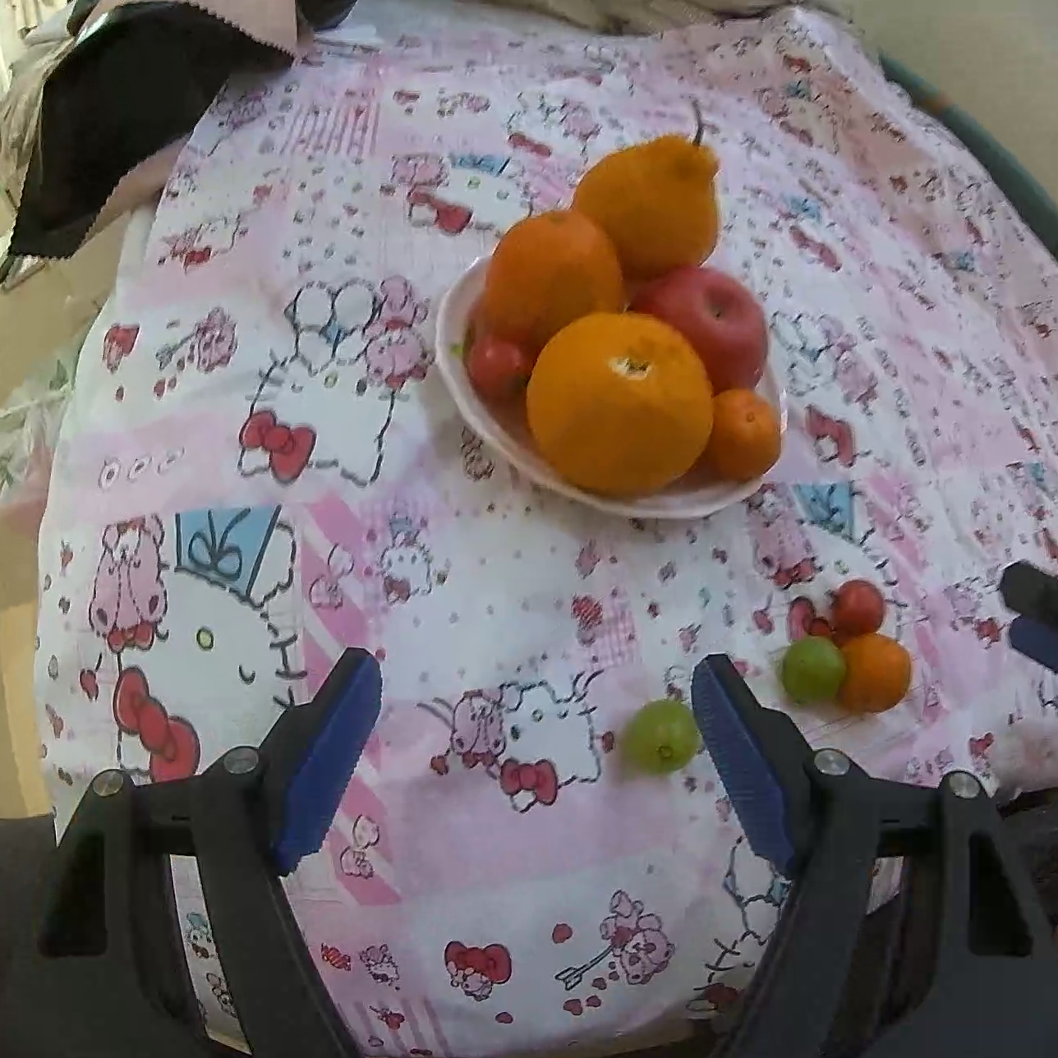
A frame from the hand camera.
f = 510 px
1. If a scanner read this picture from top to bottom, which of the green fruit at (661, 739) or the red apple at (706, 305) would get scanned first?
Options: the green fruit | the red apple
the red apple
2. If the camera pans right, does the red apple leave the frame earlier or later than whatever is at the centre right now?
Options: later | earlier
later
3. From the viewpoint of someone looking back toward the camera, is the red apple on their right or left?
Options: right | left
left
